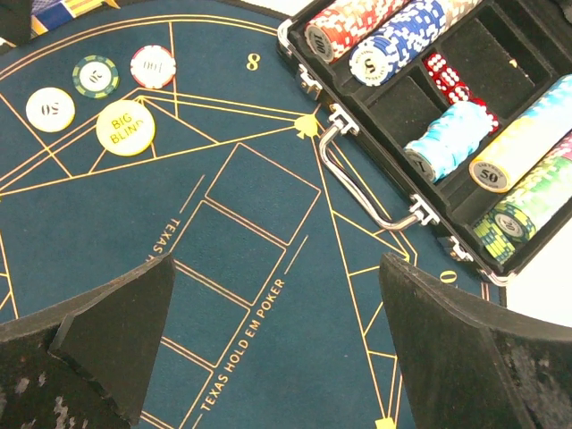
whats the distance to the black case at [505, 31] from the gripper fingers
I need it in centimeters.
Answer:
The gap is 35.1 cm.
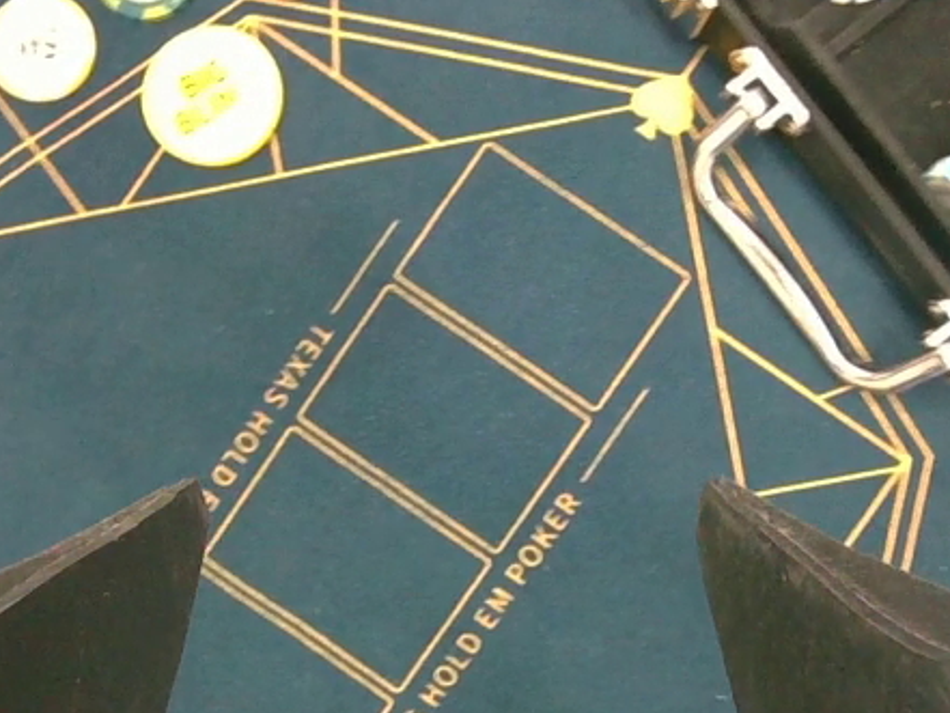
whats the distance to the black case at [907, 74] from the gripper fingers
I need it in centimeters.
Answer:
The gap is 25.3 cm.
